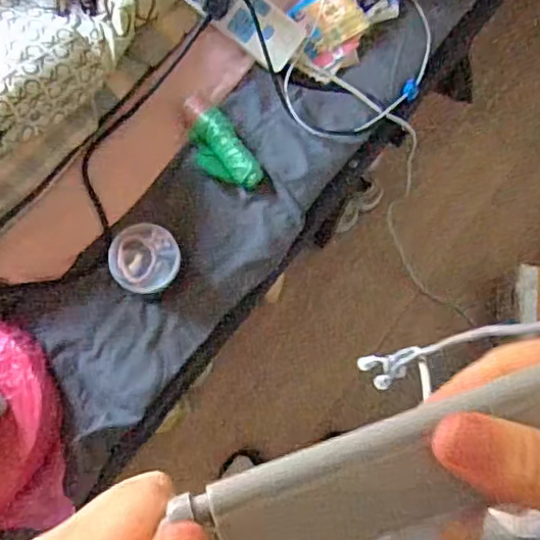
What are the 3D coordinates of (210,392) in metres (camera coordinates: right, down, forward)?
(-0.112, 0.231, 1.142)

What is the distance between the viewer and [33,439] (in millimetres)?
673

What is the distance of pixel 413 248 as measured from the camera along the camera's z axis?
1.297 meters

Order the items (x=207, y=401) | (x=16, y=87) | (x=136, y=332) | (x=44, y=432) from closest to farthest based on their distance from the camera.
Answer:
(x=16, y=87) → (x=44, y=432) → (x=136, y=332) → (x=207, y=401)

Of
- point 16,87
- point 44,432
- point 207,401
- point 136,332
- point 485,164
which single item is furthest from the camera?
point 485,164

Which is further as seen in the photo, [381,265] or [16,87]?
[381,265]

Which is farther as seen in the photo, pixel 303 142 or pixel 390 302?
pixel 390 302

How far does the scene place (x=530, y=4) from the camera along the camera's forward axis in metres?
1.349

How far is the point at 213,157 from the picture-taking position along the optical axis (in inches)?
30.92

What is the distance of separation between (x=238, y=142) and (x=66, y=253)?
0.859ft

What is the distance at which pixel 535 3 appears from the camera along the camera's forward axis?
1.344 meters

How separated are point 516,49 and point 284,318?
2.742 ft

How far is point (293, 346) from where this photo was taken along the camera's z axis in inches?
46.91

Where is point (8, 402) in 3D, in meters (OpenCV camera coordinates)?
(-0.292, 0.149, 0.670)

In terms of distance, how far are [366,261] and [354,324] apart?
0.410 feet

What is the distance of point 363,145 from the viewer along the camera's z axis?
80.7cm

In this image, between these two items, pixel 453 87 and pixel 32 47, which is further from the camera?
pixel 453 87

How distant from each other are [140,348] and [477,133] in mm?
907

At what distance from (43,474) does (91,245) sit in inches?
10.97

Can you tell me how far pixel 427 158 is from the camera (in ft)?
4.304

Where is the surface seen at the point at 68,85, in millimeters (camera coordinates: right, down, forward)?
(-225, -207, 663)

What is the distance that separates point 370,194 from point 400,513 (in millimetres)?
1013

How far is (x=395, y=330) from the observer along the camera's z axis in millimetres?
1194
